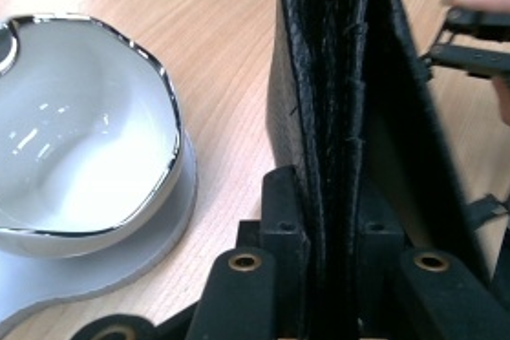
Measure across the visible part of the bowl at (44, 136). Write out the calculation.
True span ≈ 12.6 cm
Opposite edges: (13, 17), (73, 254)
Span in pixels = sqrt((73 - 13)^2 + (254 - 17)^2) = 244 px
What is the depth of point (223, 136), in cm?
32.1
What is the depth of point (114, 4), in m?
0.37
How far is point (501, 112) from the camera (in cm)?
25.0
